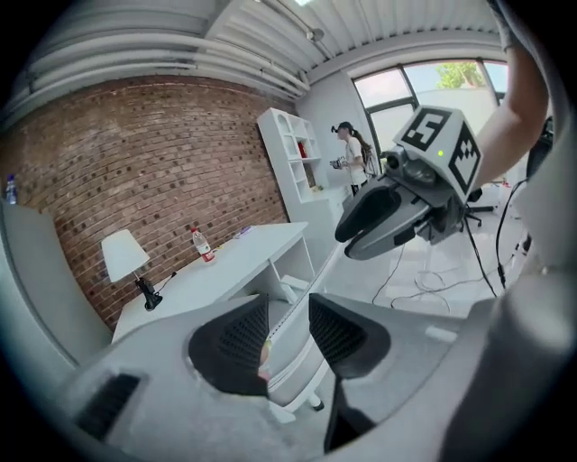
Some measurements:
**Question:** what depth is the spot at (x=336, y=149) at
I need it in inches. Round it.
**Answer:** Maybe 85 in.

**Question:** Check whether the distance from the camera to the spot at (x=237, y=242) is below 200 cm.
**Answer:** yes

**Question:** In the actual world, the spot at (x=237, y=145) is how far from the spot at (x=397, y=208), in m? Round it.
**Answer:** It's about 1.58 m.

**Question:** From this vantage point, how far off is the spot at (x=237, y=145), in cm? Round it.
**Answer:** 127 cm.

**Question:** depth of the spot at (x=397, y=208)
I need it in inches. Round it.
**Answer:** Looks like 5 in.

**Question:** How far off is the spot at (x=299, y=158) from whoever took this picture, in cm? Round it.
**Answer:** It's about 156 cm away.

